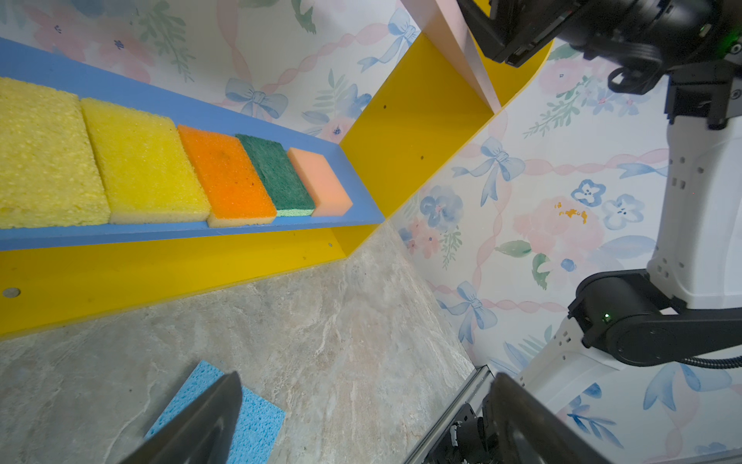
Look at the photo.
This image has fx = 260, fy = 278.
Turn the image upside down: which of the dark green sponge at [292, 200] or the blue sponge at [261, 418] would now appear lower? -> the dark green sponge
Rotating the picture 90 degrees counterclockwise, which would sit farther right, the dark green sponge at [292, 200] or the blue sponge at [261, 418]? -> the blue sponge
